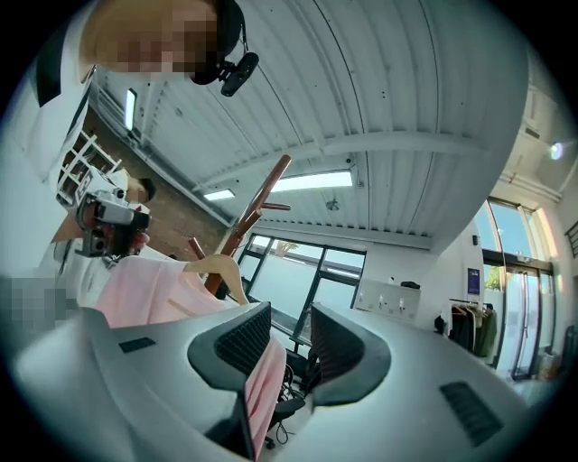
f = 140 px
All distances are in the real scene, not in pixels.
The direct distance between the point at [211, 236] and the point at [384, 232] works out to 5.25 m.
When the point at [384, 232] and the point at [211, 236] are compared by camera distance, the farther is the point at [211, 236].
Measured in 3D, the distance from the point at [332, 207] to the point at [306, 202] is 0.91 m.
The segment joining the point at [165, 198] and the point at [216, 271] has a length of 4.53 m.
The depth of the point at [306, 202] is 2.63 m.
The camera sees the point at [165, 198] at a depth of 3.09 m.
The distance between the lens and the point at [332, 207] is 1.78 m.
